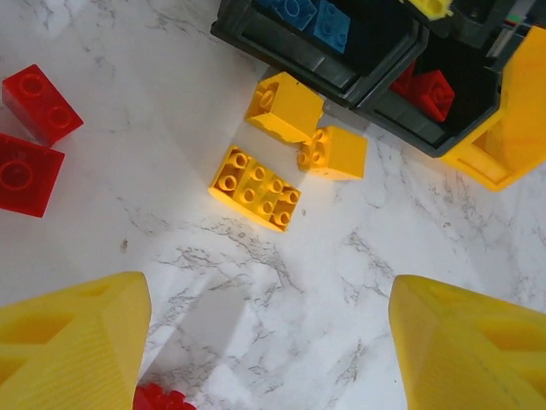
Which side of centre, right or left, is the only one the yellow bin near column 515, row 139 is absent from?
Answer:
left
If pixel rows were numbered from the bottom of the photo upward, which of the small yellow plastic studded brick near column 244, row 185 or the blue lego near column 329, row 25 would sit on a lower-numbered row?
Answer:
the small yellow plastic studded brick
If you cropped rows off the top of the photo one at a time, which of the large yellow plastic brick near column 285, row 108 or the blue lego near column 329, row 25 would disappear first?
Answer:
the blue lego
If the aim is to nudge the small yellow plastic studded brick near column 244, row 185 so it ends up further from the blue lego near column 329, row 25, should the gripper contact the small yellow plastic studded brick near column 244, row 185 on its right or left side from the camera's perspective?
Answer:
right
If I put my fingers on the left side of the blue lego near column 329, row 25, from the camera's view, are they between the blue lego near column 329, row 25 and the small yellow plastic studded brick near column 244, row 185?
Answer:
yes
